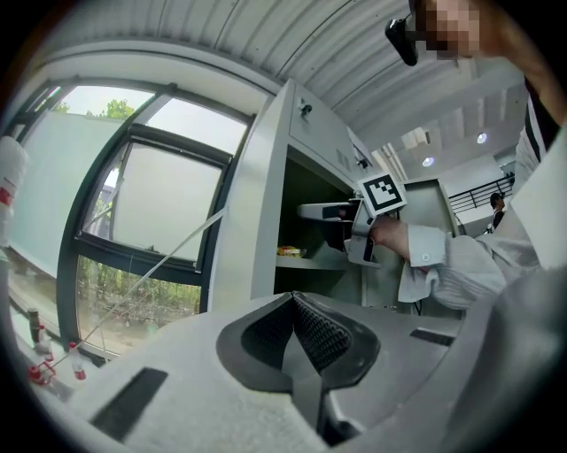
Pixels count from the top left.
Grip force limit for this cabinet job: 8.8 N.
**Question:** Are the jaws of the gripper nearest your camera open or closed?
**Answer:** The jaws look closed, with their tips together.

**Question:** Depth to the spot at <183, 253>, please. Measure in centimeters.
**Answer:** 66.3 cm

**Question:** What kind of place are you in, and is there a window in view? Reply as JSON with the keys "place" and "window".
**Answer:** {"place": "indoor room", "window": true}

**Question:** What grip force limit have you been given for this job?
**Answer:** The grip force limit is 8.8 N.

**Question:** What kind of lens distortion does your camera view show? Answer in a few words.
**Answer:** Wide-angle fisheye distortion

